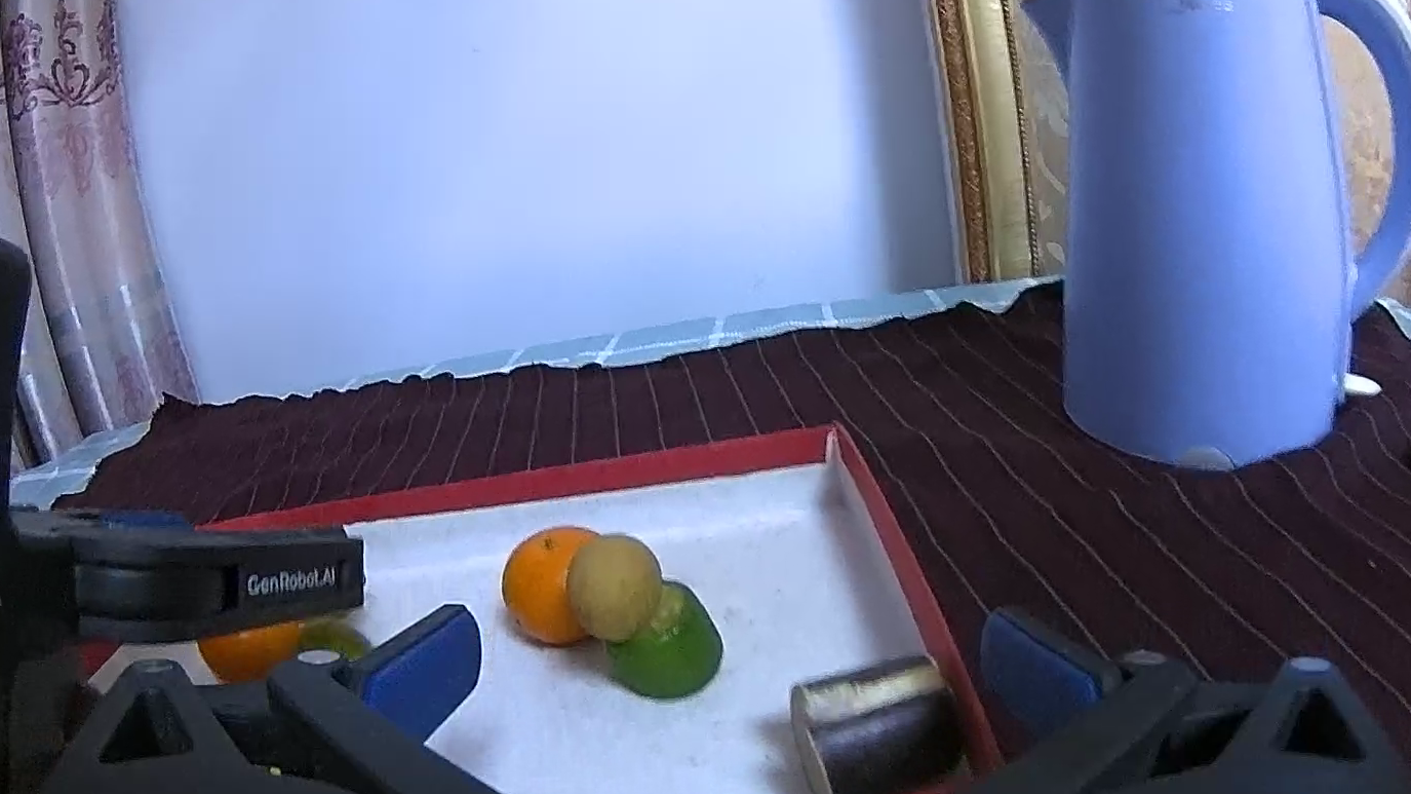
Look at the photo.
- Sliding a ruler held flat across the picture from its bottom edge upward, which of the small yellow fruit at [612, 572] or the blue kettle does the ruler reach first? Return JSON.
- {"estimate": "the small yellow fruit"}
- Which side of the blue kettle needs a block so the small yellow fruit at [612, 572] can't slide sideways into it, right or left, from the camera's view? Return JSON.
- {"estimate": "left"}
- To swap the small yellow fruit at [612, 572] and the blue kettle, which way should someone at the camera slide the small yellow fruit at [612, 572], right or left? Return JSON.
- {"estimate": "right"}
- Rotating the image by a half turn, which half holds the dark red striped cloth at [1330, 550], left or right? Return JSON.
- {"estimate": "left"}
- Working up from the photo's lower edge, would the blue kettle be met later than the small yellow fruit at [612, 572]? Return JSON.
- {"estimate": "yes"}
